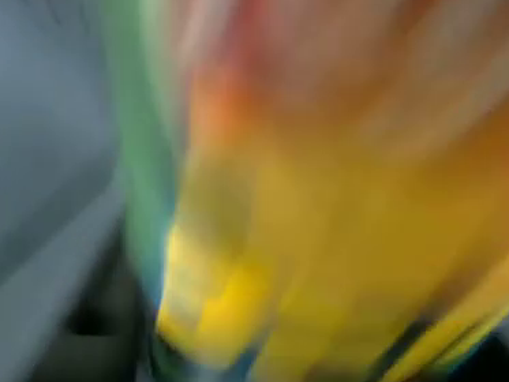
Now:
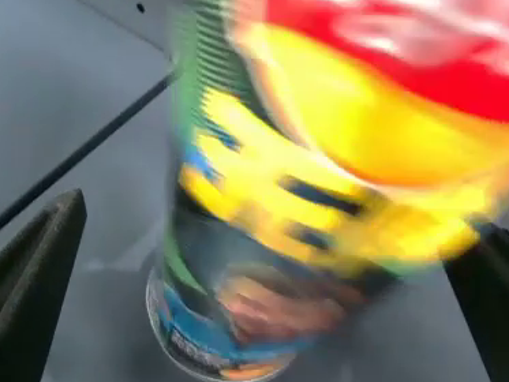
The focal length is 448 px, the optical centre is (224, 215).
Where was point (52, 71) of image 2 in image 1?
[24, 92]
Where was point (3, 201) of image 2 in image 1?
out of view
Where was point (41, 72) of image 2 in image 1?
[12, 94]
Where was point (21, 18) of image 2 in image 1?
out of view
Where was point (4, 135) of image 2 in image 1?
out of view
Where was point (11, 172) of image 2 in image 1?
out of view
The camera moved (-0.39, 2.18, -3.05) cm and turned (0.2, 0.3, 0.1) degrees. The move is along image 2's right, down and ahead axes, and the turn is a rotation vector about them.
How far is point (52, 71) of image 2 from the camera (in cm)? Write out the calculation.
In image 1: (24, 92)
Lens distortion: small
With the camera's turn undone = (24, 92) rotated by (-0.2, -0.3, -0.1) degrees = (21, 94)
Parallax in x = 21 - 52 = -31 px
Pixels from centre = 21 - 224 = -203 px
Depth = (focal length × move right - pixels from centre × move ahead) / parallax = (448 × (-0.39) - (-203) × (-3.05)) / (-31) = (-174.72 - 619.15) / (-31) = -793.87 / (-31) = 25.6 cm
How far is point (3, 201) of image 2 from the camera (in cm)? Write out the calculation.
In image 1: out of view, so can't triangulate
Estimated depth ≈ 21.0 cm
